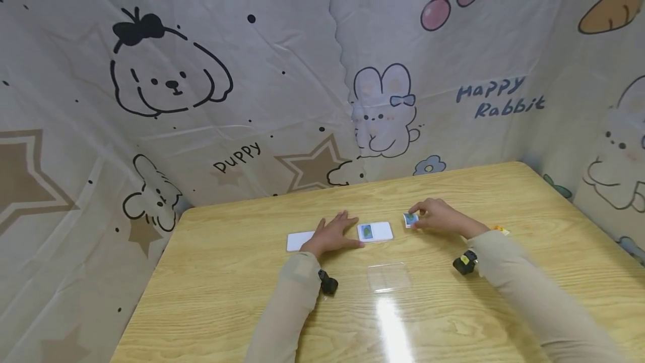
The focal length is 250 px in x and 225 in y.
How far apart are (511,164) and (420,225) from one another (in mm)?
371

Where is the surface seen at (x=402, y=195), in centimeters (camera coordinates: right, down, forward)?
(21.2, 3.9, 66.3)

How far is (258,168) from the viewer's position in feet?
2.175

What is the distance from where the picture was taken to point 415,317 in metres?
0.441

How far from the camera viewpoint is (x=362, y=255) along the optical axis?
0.544m

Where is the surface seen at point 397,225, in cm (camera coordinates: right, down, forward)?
(18.0, 11.7, 59.5)

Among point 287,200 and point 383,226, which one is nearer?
point 383,226

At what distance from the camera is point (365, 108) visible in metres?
0.561

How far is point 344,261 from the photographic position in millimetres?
542

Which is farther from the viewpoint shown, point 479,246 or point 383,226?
point 383,226

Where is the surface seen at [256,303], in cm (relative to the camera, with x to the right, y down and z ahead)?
(-13.6, 27.5, 50.5)

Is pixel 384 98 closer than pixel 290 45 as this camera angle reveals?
No

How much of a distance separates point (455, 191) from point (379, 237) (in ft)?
0.824

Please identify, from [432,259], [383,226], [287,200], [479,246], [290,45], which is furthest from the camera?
[287,200]

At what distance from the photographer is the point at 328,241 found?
0.508 m

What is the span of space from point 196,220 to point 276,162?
0.313m

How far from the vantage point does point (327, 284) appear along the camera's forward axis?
47.3cm

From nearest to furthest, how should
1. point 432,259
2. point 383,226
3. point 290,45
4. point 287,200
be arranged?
point 290,45
point 432,259
point 383,226
point 287,200

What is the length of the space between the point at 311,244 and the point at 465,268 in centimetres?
28.7

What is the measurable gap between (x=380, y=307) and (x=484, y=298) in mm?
187

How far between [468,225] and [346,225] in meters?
0.251

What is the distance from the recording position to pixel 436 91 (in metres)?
0.543

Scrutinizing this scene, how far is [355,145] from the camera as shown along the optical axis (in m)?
0.624
